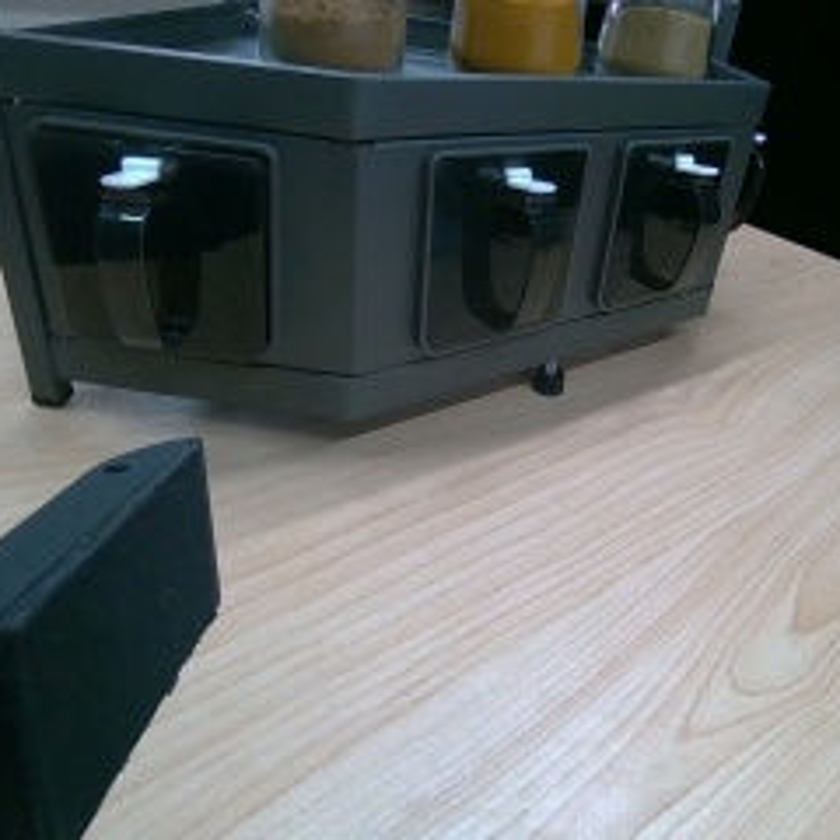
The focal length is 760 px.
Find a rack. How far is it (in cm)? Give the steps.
Location: (365, 225)
Opposite edges: (335, 418), (352, 76)
Size in pixels = √((352 − 335)² + (418 − 76)²) = 342 px
Physical size ≈ 13.2 cm
Depth = focal length × physical size ÷ size in pixels = 760 × 13.2 ÷ 342 = 29.3 cm
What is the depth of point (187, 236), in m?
0.272
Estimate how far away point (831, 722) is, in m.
0.244
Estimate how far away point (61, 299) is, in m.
0.300
